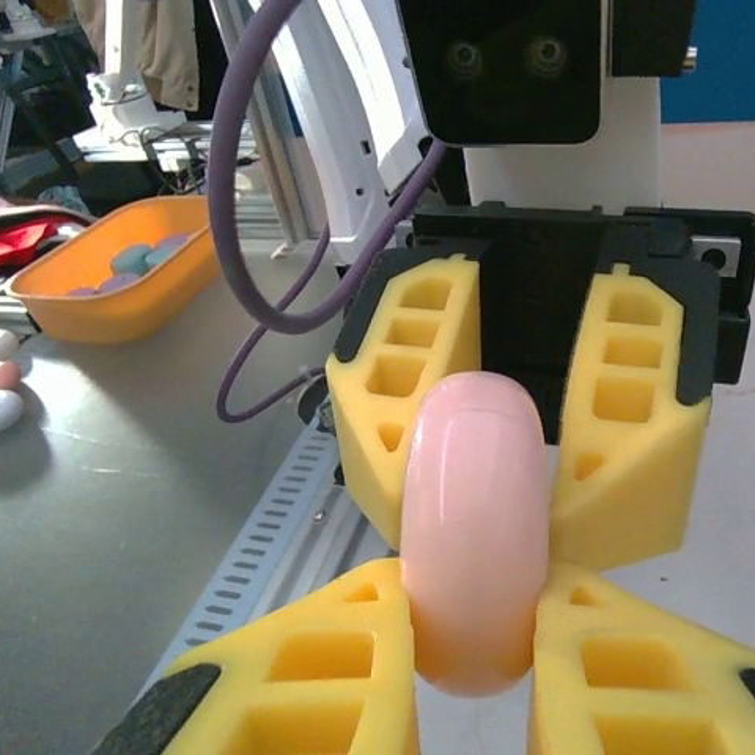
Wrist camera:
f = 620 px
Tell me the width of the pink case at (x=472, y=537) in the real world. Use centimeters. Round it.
roughly 2 centimeters
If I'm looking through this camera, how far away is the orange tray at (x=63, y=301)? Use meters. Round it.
roughly 0.60 meters
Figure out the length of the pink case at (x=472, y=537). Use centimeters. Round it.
roughly 4 centimeters
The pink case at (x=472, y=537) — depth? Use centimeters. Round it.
roughly 7 centimeters
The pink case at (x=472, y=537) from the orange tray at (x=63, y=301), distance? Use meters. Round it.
roughly 0.66 meters
